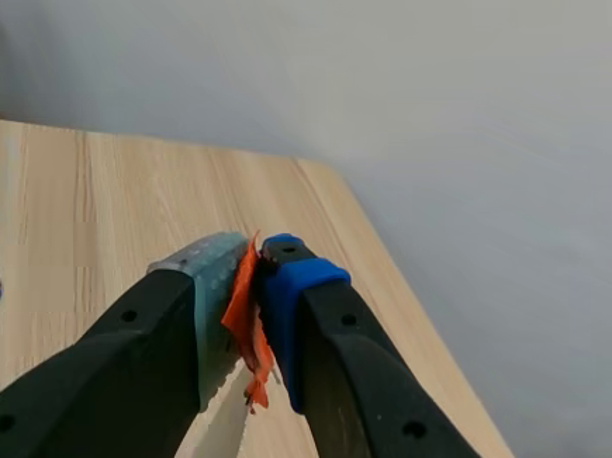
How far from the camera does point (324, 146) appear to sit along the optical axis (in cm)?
92.3

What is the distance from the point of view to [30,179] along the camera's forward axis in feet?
2.14

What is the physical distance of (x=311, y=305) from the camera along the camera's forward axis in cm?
9.4

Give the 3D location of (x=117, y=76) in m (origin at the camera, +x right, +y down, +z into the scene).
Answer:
(-0.321, -0.260, 0.942)

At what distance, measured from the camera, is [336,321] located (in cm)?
8.9

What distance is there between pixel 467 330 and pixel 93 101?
2.652ft

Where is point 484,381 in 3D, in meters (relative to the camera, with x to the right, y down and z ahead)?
(0.362, 0.310, 1.105)

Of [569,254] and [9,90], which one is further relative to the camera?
[9,90]

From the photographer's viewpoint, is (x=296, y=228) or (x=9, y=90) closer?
(x=296, y=228)

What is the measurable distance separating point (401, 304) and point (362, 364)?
2.127 feet

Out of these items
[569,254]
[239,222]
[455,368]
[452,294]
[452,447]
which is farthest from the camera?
[452,294]

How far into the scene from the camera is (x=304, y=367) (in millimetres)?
100

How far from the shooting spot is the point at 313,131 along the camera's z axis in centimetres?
91.2

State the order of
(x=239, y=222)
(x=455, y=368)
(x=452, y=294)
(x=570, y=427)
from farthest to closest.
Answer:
(x=570, y=427)
(x=452, y=294)
(x=239, y=222)
(x=455, y=368)

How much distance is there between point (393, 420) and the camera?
0.07 m

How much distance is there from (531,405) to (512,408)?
0.04 metres

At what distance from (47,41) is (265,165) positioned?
447 mm

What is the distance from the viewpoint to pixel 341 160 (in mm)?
928

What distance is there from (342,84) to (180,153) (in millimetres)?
270

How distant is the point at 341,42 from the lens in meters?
0.83

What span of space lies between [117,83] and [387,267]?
0.56 m

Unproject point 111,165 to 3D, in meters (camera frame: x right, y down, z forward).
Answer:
(-0.256, -0.084, 0.729)

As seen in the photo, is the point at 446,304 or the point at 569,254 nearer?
the point at 569,254
